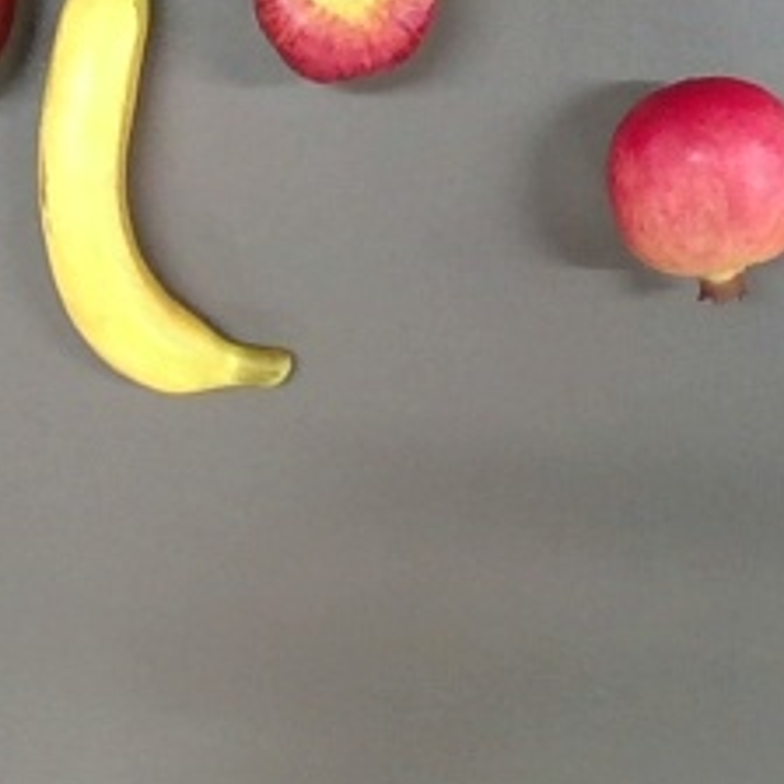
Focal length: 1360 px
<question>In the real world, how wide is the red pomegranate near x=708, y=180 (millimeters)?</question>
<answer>Approximately 76 millimeters</answer>
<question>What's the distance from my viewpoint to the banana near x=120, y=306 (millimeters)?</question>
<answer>Approximately 552 millimeters</answer>
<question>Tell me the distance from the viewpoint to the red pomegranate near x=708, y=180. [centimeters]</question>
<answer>Approximately 49.7 centimeters</answer>
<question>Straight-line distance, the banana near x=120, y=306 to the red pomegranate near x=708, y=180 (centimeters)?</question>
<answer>Approximately 23.1 centimeters</answer>
